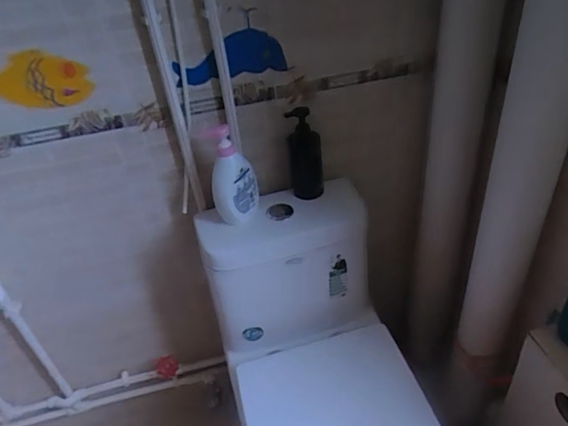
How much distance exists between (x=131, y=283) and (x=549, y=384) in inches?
33.75

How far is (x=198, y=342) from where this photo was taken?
47.41 inches

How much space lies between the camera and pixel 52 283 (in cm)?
100.0

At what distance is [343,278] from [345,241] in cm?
10.2

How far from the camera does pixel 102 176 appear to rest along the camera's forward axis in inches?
36.04

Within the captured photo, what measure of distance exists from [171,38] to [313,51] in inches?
14.16

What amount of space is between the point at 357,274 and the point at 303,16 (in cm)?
53.9

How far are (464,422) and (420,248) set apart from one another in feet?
1.45

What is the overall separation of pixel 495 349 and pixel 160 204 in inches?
31.11

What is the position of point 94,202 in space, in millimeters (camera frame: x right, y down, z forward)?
(-377, -21, 937)

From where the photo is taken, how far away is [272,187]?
1.05 metres

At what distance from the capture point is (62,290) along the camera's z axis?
1020mm

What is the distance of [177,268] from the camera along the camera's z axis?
1078 mm

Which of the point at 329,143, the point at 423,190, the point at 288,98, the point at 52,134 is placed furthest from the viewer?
the point at 423,190

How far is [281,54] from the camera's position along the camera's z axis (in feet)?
2.81

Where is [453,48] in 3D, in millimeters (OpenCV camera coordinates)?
(350, -339, 946)

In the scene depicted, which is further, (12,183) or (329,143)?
(329,143)

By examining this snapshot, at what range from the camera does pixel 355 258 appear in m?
0.98

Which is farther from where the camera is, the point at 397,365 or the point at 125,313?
the point at 125,313

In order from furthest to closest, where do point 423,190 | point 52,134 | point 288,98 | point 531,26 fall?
1. point 423,190
2. point 288,98
3. point 52,134
4. point 531,26

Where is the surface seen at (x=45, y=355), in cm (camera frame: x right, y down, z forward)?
(-56.0, 33.6, 111.0)

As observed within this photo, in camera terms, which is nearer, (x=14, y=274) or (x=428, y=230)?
(x=14, y=274)

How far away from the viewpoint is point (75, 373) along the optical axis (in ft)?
3.82
